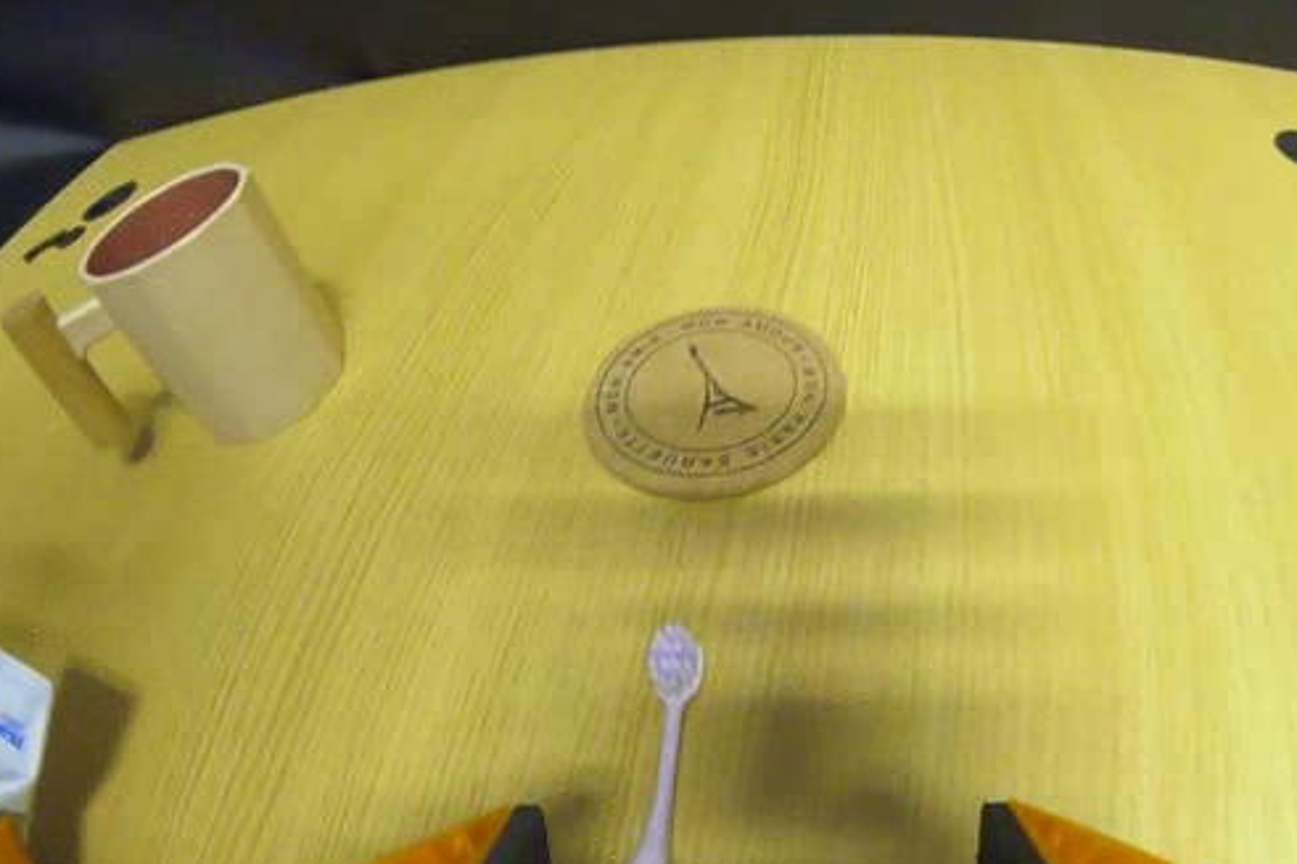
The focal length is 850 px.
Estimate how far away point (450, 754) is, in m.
0.22
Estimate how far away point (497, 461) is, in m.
0.29
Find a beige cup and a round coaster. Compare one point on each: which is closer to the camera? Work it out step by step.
Beige cup: at (199, 286), depth ≈ 26.0 cm
Round coaster: at (714, 387), depth ≈ 30.4 cm
Depths: 26.0 < 30.4
Closer: beige cup
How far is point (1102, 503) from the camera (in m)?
0.25
